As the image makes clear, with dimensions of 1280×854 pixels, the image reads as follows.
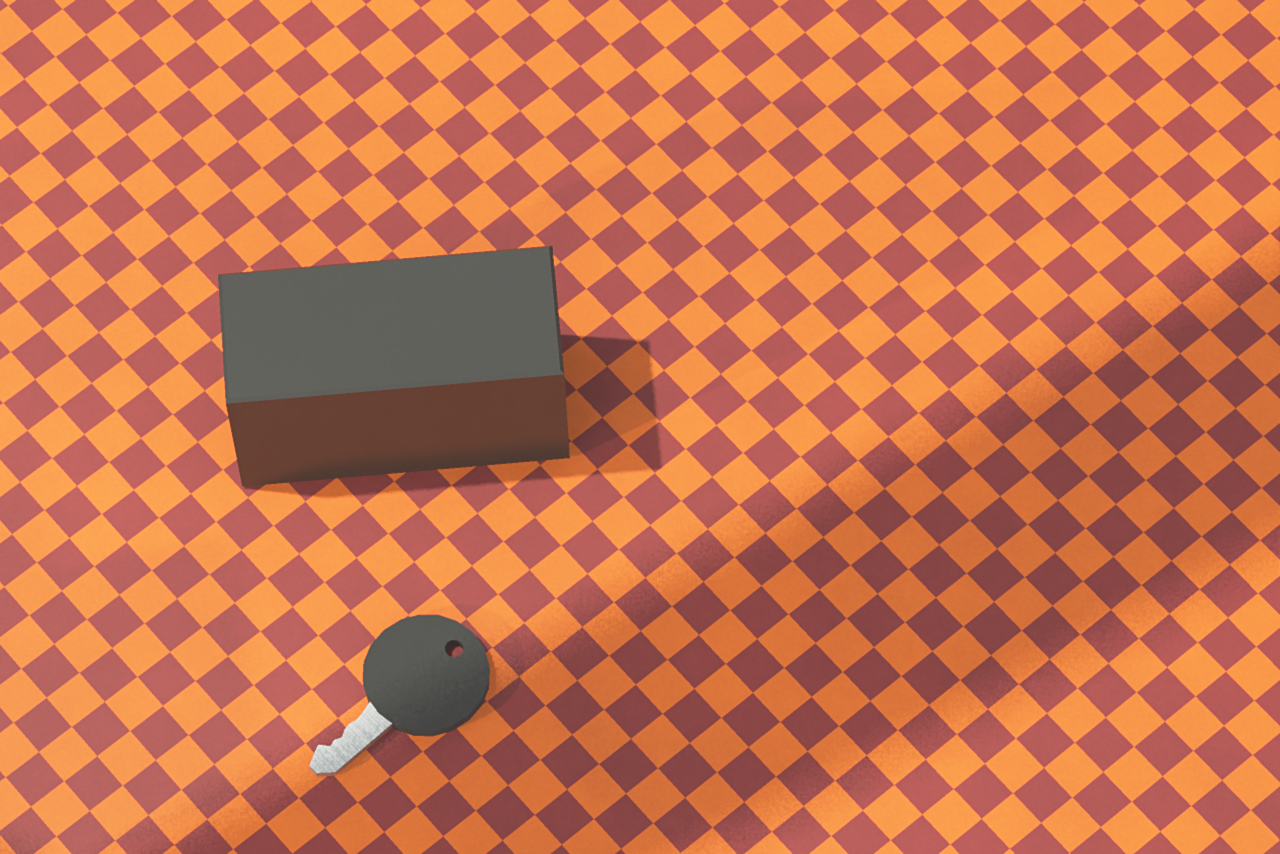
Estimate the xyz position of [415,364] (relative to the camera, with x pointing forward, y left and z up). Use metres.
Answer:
(1.093, 0.047, 0.013)

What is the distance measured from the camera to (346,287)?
110.1 centimetres

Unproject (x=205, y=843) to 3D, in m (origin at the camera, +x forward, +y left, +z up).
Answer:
(1.092, 0.092, -0.088)

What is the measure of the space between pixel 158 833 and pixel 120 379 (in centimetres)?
10.8

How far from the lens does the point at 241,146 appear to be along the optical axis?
1.17m

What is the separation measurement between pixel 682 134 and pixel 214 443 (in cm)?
12.8

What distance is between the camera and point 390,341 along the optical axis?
109.5 centimetres

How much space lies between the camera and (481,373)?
1092mm

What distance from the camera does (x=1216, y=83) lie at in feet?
3.83

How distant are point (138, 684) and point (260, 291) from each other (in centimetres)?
8.8

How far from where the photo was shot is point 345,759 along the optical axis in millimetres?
1097

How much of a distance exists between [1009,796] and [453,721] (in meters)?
0.12

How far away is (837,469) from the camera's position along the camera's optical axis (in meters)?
1.13

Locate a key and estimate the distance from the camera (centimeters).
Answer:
(412, 687), 110.4 centimeters

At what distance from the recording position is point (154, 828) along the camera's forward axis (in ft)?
3.59
